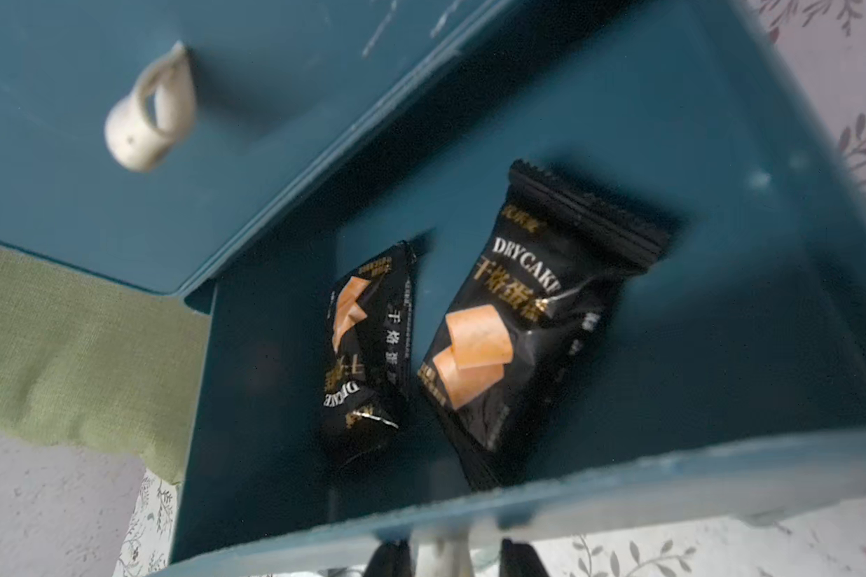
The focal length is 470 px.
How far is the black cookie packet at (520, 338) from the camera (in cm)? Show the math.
Actual size: about 7.9 cm
Edge pixels: (460, 457), (595, 194)
Size in the image = sqrt((595 - 460)^2 + (457 - 194)^2) = 296 px
Depth = focal length * actual size / size in the image = 470 * 7.9 / 296 = 12.5 cm
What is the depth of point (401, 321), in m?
0.174
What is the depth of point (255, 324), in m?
0.189
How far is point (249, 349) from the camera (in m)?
0.185
